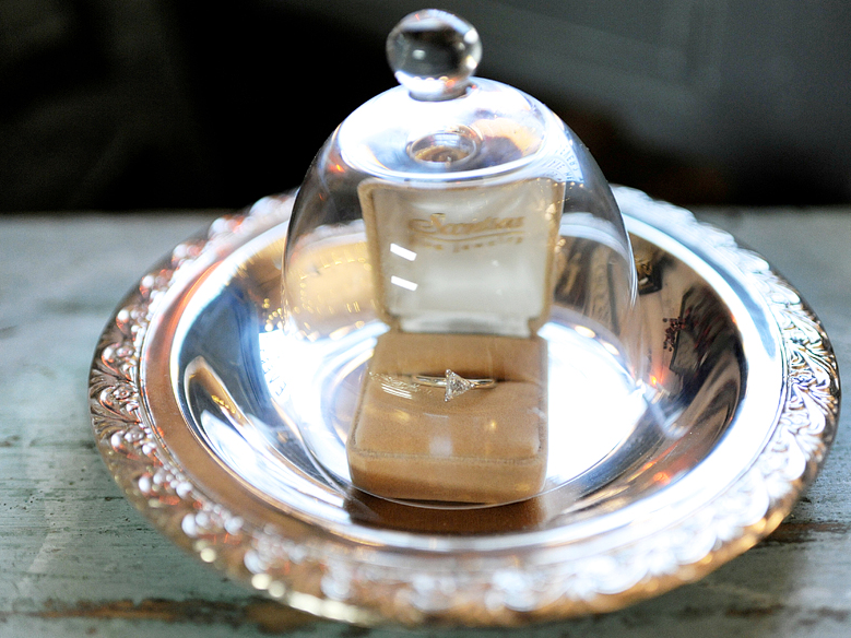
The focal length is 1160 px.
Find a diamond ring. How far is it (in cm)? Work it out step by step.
Pixel: (453, 384)
Endpoints: (411, 379), (495, 385)
Size in pixels = √((495 − 411)² + (385 − 379)²) = 84 px
Real size ≈ 2.0 cm
Distance = focal length × real size / size in pixels = 1160 × 2.0 / 84 = 27.6 cm
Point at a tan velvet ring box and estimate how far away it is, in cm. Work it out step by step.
Pixel: (425, 345)
Endpoints: (442, 500), (471, 188)
Size in pixels = √((471 − 442)² + (500 − 188)²) = 313 px
Real size ≈ 7.5 cm
Distance = focal length × real size / size in pixels = 1160 × 7.5 / 313 = 27.8 cm
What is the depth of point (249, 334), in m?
0.300
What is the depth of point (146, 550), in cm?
26.1
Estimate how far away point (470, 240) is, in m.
0.281
